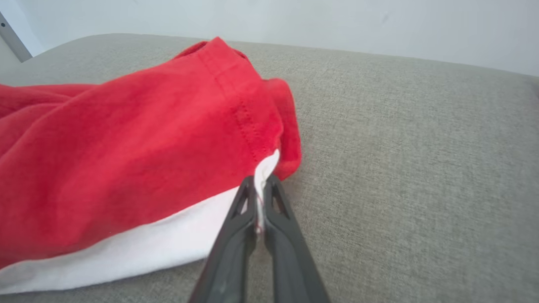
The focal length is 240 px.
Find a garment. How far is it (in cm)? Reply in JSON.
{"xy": [103, 168], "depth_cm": 10.0}
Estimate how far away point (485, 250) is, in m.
0.10
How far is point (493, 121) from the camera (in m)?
0.16
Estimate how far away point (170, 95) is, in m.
0.11
